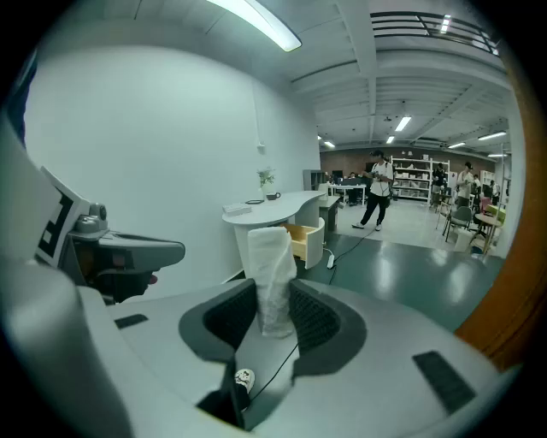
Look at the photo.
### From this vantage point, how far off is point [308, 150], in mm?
2191

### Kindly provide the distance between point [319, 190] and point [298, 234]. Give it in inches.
69.8

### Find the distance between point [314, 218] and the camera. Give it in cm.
138.4

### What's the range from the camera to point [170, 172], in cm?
66.6

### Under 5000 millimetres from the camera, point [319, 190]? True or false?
true

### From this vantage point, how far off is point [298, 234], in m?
0.907

